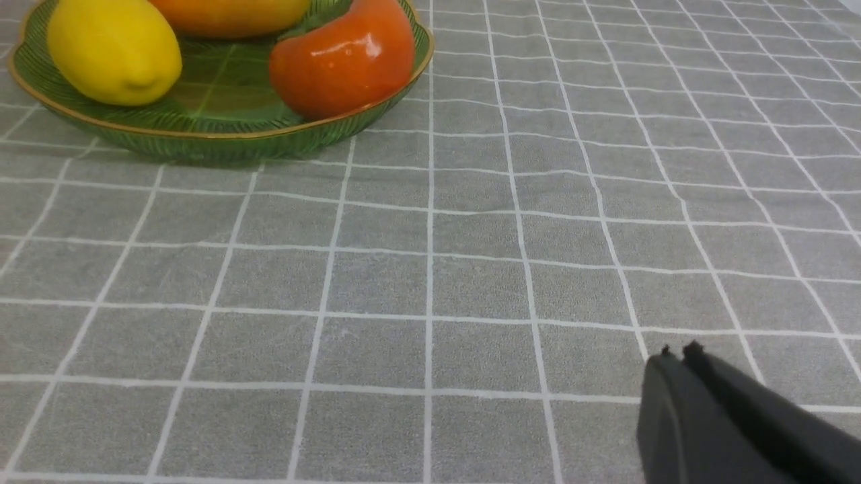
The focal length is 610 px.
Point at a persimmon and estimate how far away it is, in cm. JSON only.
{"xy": [339, 66], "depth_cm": 32.3}
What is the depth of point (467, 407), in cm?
23.9
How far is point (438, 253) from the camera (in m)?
0.302
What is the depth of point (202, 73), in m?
0.416
